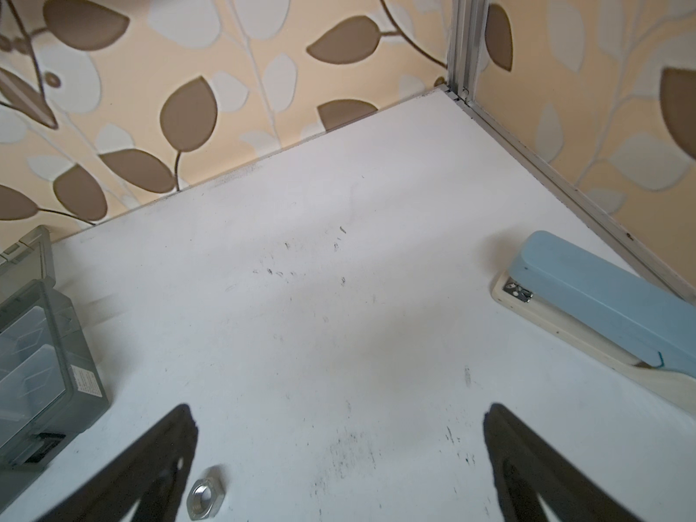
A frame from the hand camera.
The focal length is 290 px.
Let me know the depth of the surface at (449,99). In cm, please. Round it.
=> 46 cm.
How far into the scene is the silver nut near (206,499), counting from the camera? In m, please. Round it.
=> 0.23 m.
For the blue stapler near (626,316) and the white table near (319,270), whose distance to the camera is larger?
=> The white table.
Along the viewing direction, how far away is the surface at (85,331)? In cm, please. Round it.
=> 35 cm.
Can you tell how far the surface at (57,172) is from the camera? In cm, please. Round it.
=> 43 cm.
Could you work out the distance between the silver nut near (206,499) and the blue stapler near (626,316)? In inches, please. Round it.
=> 13 in.
